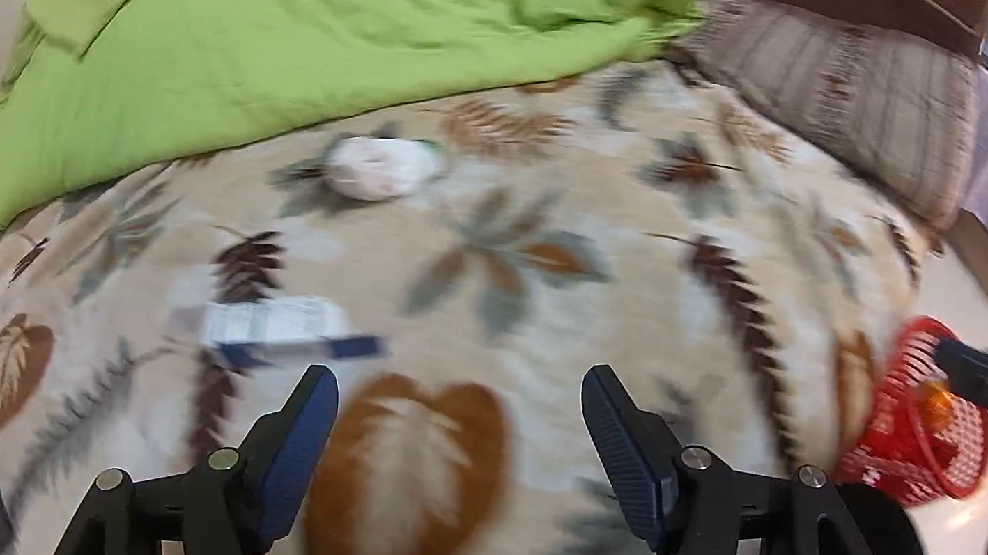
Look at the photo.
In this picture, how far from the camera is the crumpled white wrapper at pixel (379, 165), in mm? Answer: It's roughly 345 mm from the lens.
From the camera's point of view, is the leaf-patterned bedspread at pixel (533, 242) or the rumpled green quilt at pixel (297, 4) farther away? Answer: The rumpled green quilt is more distant.
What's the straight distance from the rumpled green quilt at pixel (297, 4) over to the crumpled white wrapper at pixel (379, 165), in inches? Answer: Roughly 12.4 in in a straight line.
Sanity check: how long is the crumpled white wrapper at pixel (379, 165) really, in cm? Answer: Probably 10.2 cm.
